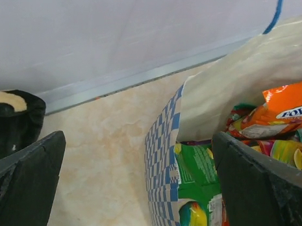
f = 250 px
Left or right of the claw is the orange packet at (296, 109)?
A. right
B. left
A.
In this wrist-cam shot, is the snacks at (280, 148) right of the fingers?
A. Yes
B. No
A.
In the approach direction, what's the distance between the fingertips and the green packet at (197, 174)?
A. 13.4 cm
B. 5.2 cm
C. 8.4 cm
B.
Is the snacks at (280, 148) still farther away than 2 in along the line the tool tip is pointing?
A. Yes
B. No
A.
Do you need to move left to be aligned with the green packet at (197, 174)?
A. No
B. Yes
A.
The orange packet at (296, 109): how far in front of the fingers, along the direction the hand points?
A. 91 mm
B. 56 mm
A.
